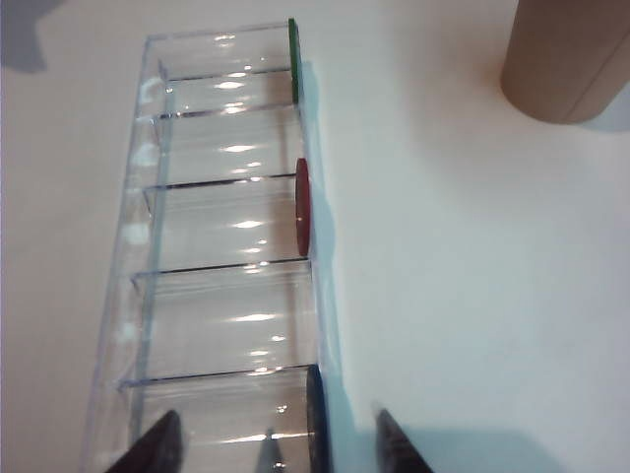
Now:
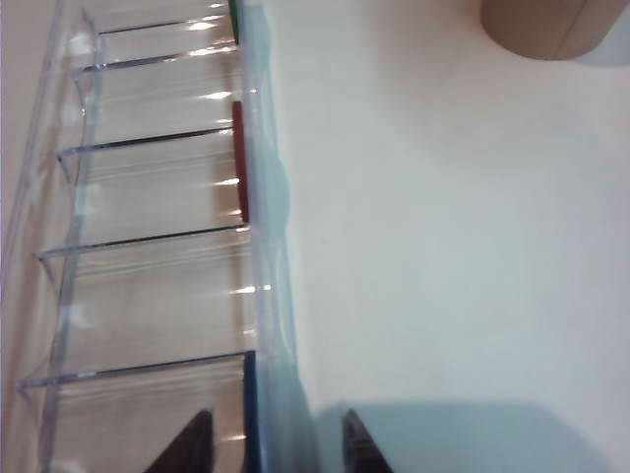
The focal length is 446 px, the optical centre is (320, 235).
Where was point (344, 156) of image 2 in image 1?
[381, 200]
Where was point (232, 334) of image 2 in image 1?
[288, 349]
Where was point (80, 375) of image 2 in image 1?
[162, 379]
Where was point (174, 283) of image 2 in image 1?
[239, 304]
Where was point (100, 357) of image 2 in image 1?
[179, 363]
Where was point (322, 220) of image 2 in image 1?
[363, 255]
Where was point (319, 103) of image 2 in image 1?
[360, 153]
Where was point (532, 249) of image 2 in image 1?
[540, 289]
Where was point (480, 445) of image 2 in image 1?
[494, 451]
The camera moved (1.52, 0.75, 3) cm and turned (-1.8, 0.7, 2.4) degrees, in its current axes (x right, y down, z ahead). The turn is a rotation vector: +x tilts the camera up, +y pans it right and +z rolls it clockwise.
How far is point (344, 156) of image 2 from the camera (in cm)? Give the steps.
Same point in image 1: (381, 200)
Lens distortion: small
Corrected for the turn = (381, 200) rotated by (1.8, -0.7, -2.4) degrees = (374, 184)
Shift in x = 374 − 344 = 30 px
Pixels from centre = 374 − 320 = 54 px
Depth = (focal length × move right − pixels from centre × move ahead) ÷ shift = (446 × 1.52 − 54 × 3) ÷ 30 = (677.92 − 162) ÷ 30 = 515.92 ÷ 30 = 17.2 cm
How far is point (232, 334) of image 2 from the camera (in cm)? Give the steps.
Same point in image 1: (288, 349)
Lens distortion: small
Corrected for the turn = (288, 349) rotated by (1.8, -0.7, -2.4) degrees = (287, 336)
Shift in x = 287 − 232 = 55 px
Pixels from centre = 287 − 320 = -33 px
Depth = (focal length × move right − pixels from centre × move ahead) ÷ shift = (446 × 1.52 − (-33) × 3) ÷ 55 = (677.92 − (-99)) ÷ 55 = 776.92 ÷ 55 = 14.1 cm
